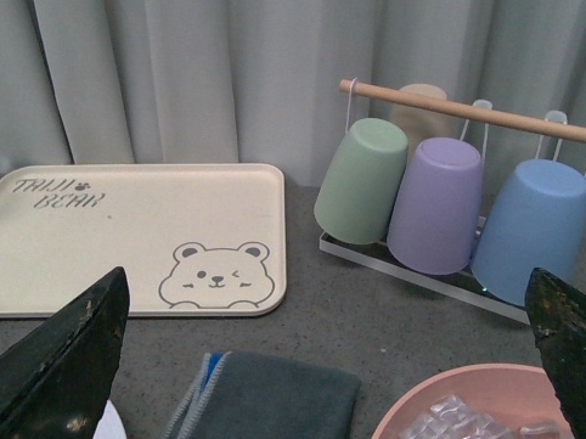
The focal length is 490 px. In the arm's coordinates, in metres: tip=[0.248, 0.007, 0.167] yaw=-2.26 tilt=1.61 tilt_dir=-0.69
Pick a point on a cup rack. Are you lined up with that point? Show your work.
Cup rack: at (482, 118)
Going straight down, the gripper lands: below the picture
Offset right in the picture ≈ 0.179 m
Offset up in the picture ≈ 0.342 m
Picture right, in the arm's axes = (cos(yaw), sin(yaw)) = (cos(-2.26), sin(-2.26)) = (-0.636, -0.772)
Picture up, in the arm's axes = (-sin(yaw), cos(yaw)) = (0.772, -0.636)
Move = offset right × picture right + offset up × picture up = 0.179 × (-0.636, -0.772) + 0.342 × (0.772, -0.636) = (0.150, -0.356) m
Target = tip + move = (0.248, 0.007) + (0.150, -0.356) = (0.398, -0.349) m
Distance to move = √(0.150² + (-0.356)²) = 0.386 m
Lined up (within 0.02 m)? 0.386 ≥ 0.02, so no
